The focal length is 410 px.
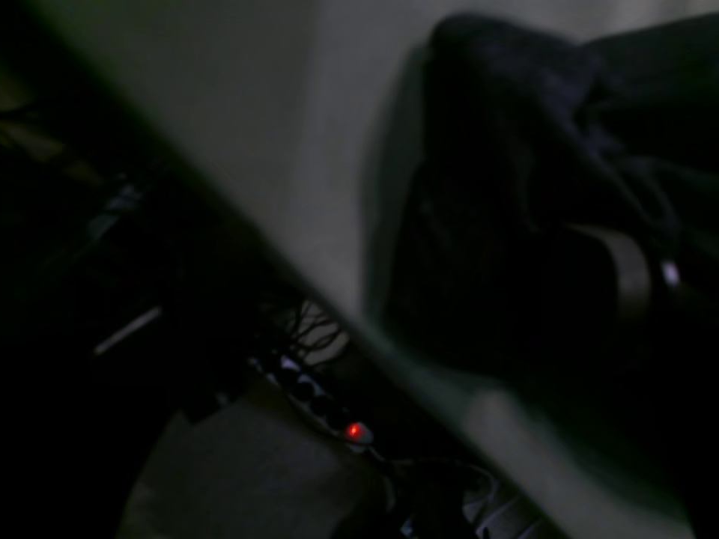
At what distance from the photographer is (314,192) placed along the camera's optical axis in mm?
136

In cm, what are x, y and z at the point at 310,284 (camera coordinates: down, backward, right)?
(0.5, -13.5, -1.5)

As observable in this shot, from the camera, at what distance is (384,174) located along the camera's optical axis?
0.14 meters

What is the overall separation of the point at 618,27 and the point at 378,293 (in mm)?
139

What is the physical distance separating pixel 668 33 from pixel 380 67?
0.10 meters

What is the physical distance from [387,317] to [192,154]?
81mm

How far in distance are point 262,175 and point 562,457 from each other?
0.14m

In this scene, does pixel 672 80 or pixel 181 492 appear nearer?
pixel 672 80

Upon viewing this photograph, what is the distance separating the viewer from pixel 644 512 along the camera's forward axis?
0.426 feet

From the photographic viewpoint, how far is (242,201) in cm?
13.5

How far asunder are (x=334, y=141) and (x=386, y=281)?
4.9 cm

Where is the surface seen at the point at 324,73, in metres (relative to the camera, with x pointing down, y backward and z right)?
(-0.066, -0.139, -0.011)

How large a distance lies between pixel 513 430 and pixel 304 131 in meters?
0.12

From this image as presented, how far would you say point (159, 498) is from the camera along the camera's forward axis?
2.710ft

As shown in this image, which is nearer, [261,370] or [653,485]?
[653,485]

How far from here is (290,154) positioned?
13.6 cm

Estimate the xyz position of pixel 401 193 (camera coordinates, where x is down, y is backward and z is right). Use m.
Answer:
(-0.026, -0.137, 0.015)

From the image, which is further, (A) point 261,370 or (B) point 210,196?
(A) point 261,370

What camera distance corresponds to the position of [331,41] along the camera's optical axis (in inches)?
5.53

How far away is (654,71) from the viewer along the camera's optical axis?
12.1 cm

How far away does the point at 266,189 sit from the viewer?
0.14m
